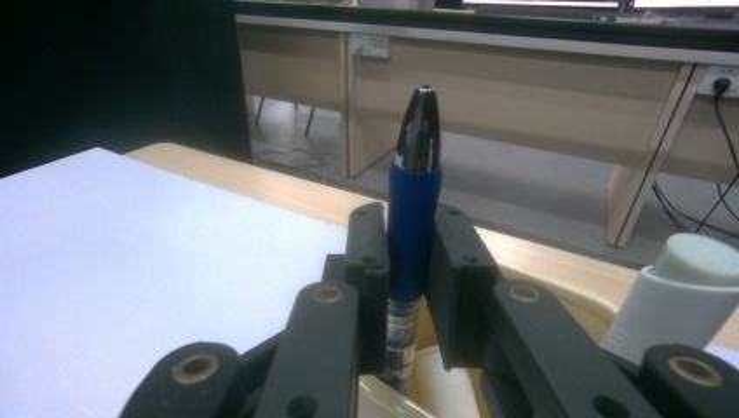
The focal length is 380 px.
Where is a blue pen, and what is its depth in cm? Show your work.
Location: (413, 169)
Opposite edges: (387, 236), (430, 241)
Size in the image = √((430 - 387)² + (241 - 236)²) = 43 px
Real size ≈ 1.0 cm
Depth = focal length × real size / size in the image = 380 × 1.0 / 43 = 8.8 cm
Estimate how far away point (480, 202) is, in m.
1.837
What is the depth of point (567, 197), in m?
1.907
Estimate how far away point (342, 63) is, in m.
1.600
